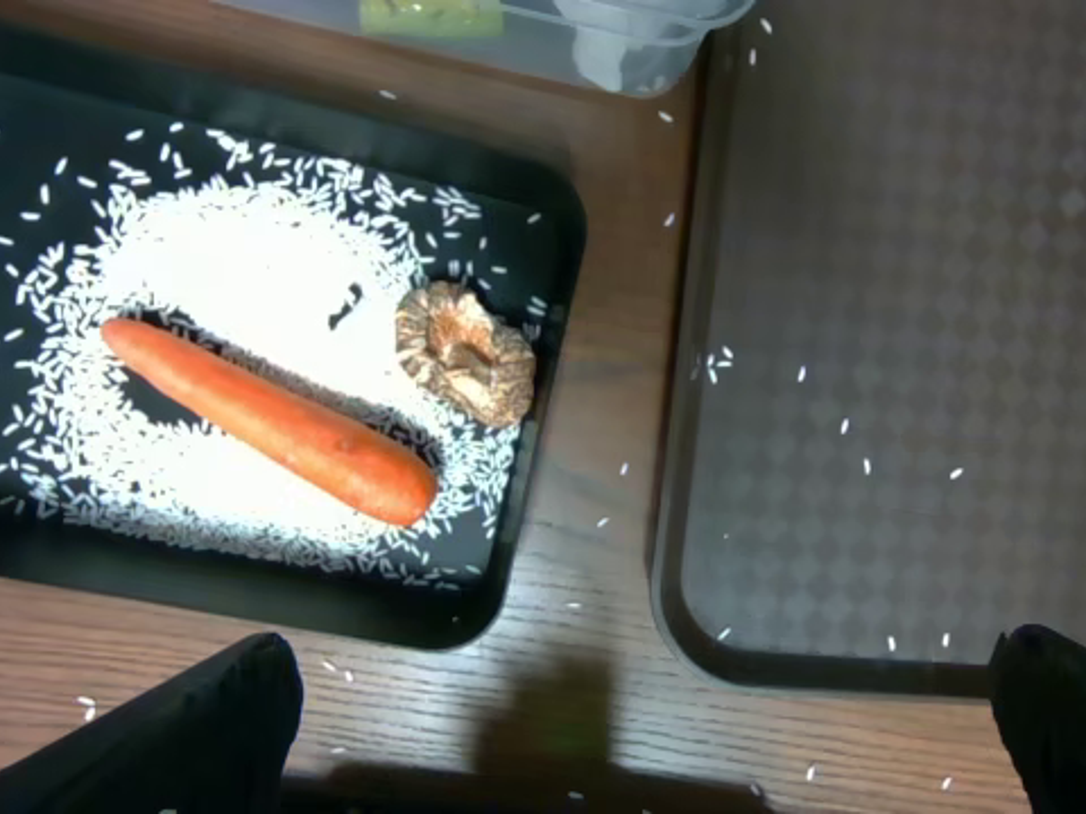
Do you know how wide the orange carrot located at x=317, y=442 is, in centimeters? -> ~2.4 centimeters
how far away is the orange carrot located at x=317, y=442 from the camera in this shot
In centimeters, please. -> ~27.5 centimeters
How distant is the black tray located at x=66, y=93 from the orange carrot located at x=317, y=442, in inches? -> ~6.6 inches
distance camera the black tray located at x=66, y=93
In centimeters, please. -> ~28.1 centimeters
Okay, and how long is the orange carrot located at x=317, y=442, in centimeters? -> ~13.9 centimeters
